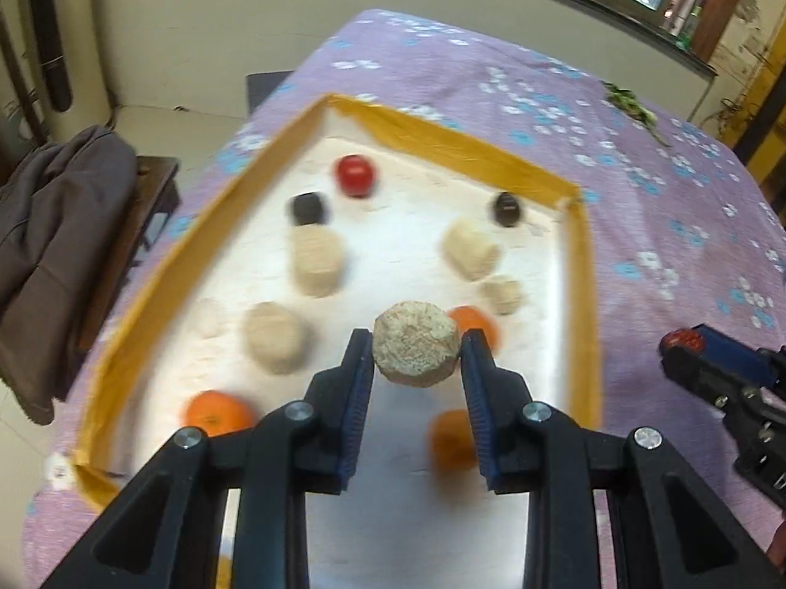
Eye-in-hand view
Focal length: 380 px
Q: Let me know whether the red tomato seen at (355, 173) exceeds 7 cm in width. Yes or no?
A: no
Q: So how far is the yellow-rimmed tray seen at (413, 539) from the red tomato seen at (355, 173), in cm? Round it. Digits only.
A: 23
Q: Which object, the red tomato seen at (355, 173) or the yellow-rimmed tray seen at (413, 539), has more distance to the camera?
A: red tomato
